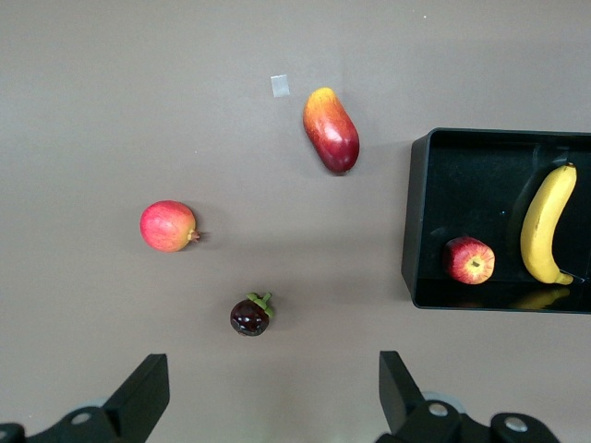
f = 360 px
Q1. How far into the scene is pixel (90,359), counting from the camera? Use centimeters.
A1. Approx. 62.9cm.

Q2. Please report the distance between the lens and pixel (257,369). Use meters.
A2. Approx. 0.625m.

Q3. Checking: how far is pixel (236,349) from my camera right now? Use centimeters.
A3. Approx. 61.7cm.

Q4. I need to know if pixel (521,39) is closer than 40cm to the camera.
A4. No.

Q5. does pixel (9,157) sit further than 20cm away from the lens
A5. Yes.

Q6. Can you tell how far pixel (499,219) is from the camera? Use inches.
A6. Approx. 22.2in.

